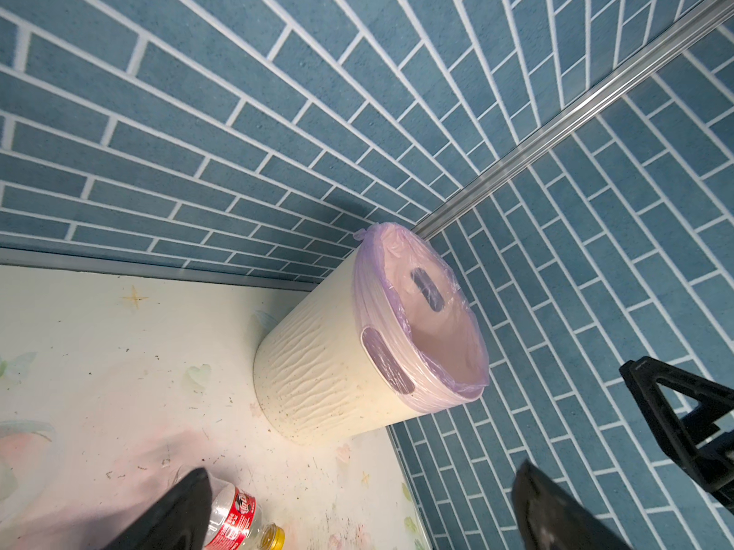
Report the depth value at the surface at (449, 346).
~21.1 in.
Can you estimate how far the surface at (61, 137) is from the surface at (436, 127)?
~17.9 in.
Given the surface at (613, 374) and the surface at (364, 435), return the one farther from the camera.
The surface at (364, 435).
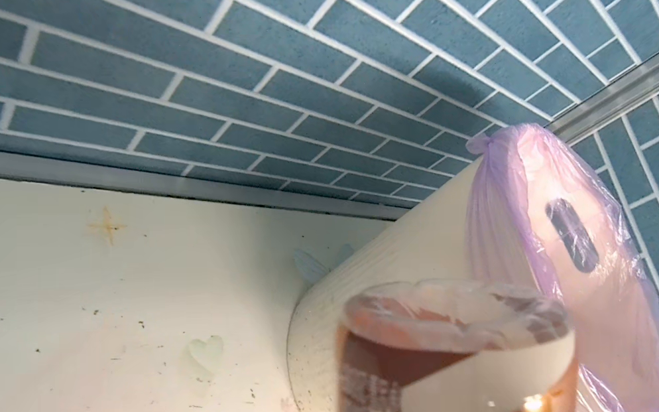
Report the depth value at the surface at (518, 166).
~11.9 in.
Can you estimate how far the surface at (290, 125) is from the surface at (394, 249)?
~7.1 in.
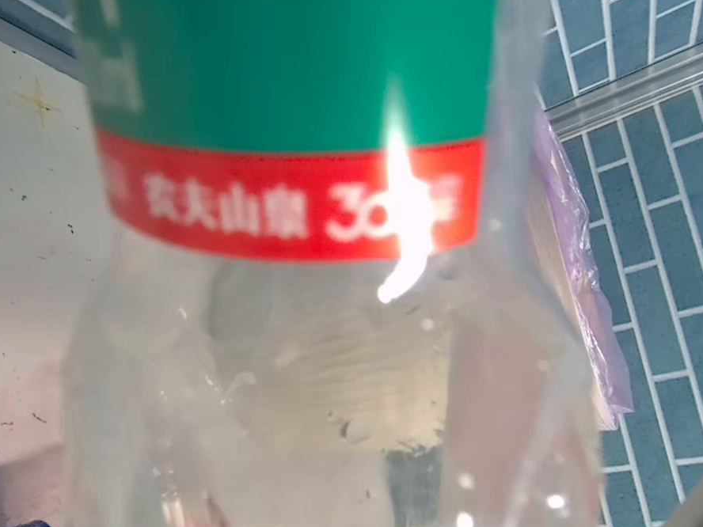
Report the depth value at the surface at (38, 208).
~14.4 in.
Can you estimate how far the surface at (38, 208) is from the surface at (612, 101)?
~25.6 in.
